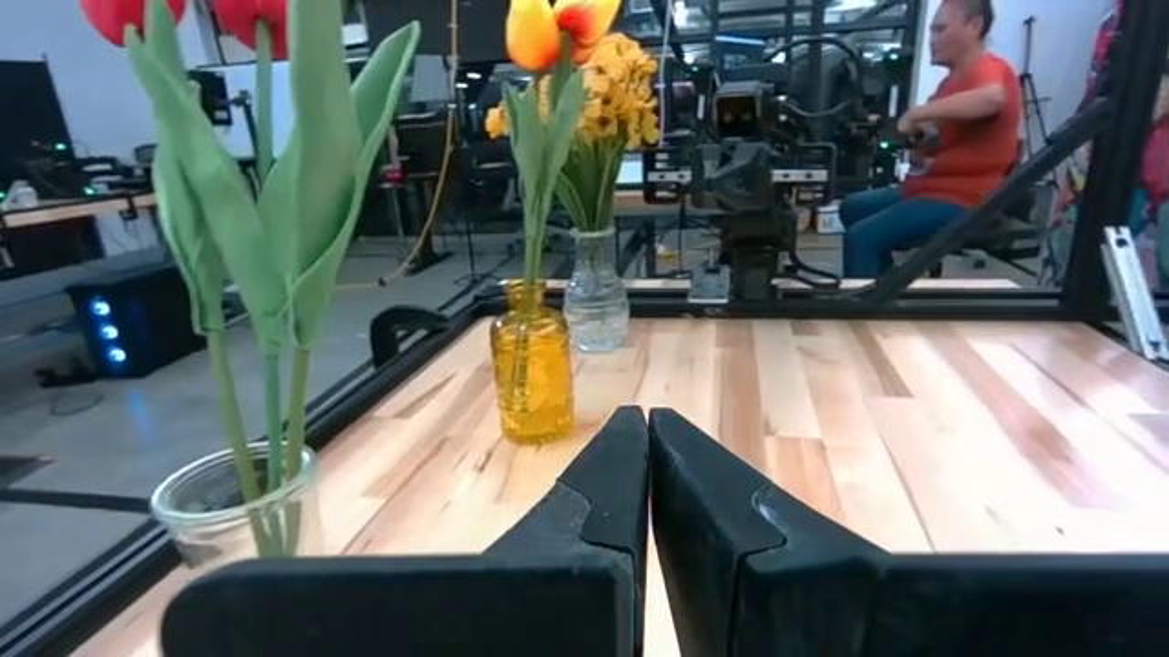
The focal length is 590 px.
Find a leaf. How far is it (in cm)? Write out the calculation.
Pixel: (216, 185)
Endpoints: (192, 194), (238, 171)
Size in the image = √((238 − 192)² + (194 − 171)²) = 51 px
Real size ≈ 1.6 cm
Depth = focal length × real size / size in the image = 590 × 1.6 / 51 = 18.5 cm
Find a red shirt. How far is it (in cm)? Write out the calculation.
Pixel: (959, 176)
Endpoints: (940, 122), (1018, 148)
Size in the image = √((1018 − 940)² + (148 − 122)²) = 82 px
Real size ≈ 30.1 cm
Depth = focal length × real size / size in the image = 590 × 30.1 / 82 = 216.6 cm
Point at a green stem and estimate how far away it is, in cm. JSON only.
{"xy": [262, 26], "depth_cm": 20.2}
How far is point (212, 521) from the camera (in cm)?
17.1
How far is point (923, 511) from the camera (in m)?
0.372
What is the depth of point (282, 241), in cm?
19.7
